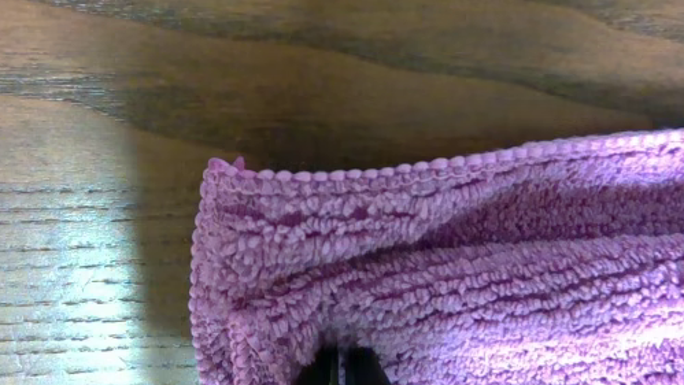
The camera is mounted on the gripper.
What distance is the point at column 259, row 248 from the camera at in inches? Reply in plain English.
The image puts the point at column 259, row 248 at a depth of 3.2 inches.
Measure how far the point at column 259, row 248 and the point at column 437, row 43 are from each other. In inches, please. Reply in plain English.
The estimated distance from the point at column 437, row 43 to the point at column 259, row 248 is 1.9 inches.
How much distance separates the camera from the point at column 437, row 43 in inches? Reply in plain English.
The camera is separated from the point at column 437, row 43 by 3.2 inches.
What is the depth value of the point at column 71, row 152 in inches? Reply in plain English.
Along the camera's viewing axis, the point at column 71, row 152 is 3.0 inches out.
